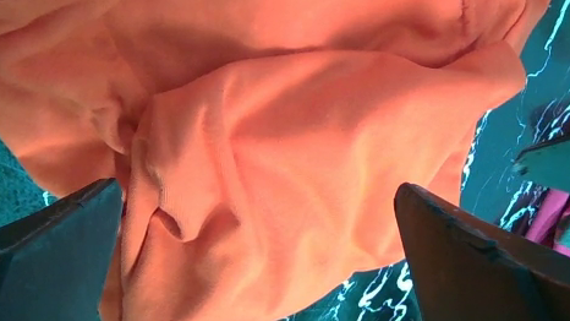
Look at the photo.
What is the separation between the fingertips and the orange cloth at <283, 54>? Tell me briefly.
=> 5.8 centimetres from the fingertips.
